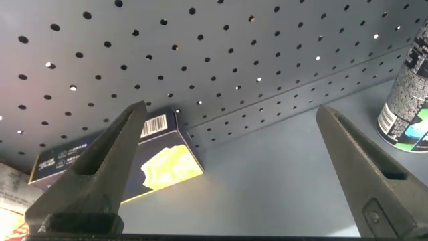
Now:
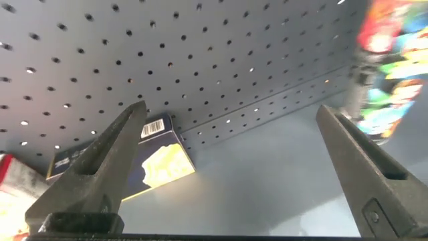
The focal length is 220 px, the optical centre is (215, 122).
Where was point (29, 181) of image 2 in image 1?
[10, 184]
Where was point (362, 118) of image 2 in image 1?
[415, 121]
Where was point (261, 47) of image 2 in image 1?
[292, 26]
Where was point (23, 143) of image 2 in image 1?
[1, 141]
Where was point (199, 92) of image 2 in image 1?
[210, 82]
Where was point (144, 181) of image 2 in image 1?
[144, 184]
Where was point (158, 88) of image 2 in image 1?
[160, 77]
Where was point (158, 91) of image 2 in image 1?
[159, 80]
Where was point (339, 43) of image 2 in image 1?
[389, 23]
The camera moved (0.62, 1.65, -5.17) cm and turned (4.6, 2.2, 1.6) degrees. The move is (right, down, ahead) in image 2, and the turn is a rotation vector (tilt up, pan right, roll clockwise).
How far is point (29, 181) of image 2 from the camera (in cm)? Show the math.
Same point in image 1: (10, 184)
Lens distortion: too large to triangulate
Depth: about 26.5 cm
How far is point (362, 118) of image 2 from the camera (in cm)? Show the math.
Same point in image 1: (415, 121)
Lens distortion: small
Corrected for the turn = (415, 121) rotated by (-4.6, -2.2, -1.6) degrees = (401, 133)
Parallax in x = 401 - 362 = 39 px
Pixels from centre = 401 - 215 = 186 px
Depth = (focal length * move right - pixels from centre * move ahead) / parallax = (220 * 0.62 - 186 * (-5.17)) / 39 = (136.4 - (-961.62)) / 39 = 1098.02 / 39 = 28.2 cm
